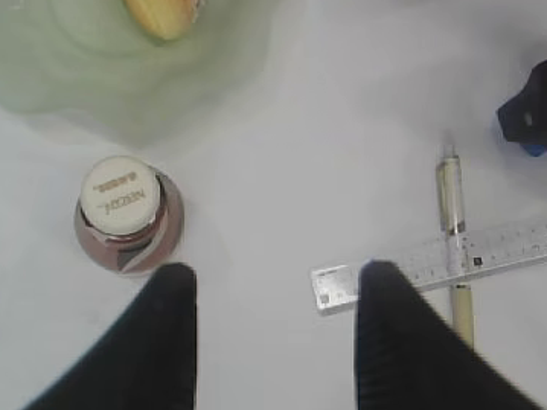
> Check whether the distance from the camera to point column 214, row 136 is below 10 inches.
No.
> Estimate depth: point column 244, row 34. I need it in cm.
Around 45.7 centimetres.
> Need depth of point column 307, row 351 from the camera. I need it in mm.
Around 475 millimetres.
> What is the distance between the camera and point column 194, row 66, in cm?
Around 47.4 centimetres.
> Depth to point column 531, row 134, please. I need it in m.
Around 0.454 metres.
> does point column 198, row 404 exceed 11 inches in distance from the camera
Yes.
